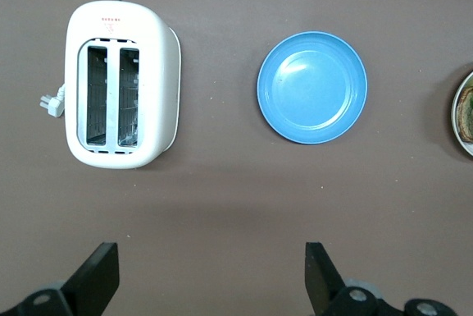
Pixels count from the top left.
**Question:** Looking at the blue plate located at [313, 76], how wide is it?
**Answer:** Close to 196 mm.

**Question:** Camera-to-blue plate located at [313, 76] range?
**Answer:** The blue plate located at [313, 76] sits about 575 mm away.

**Question:** What's the depth of the crusty brown bread slice located at [464, 109] in this frame?
**Answer:** Its depth is about 575 mm.

